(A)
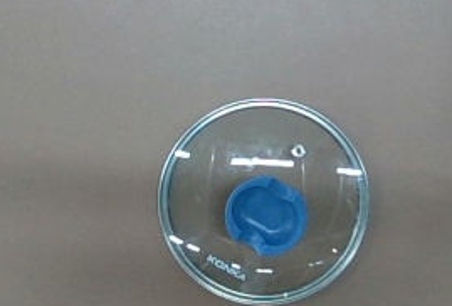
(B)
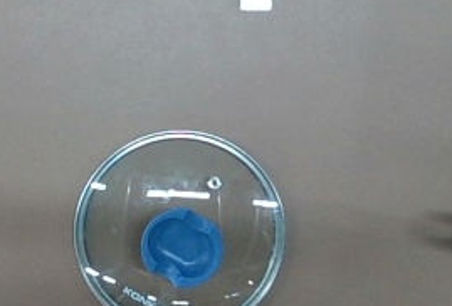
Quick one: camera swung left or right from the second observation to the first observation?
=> left
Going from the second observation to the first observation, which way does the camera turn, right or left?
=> left
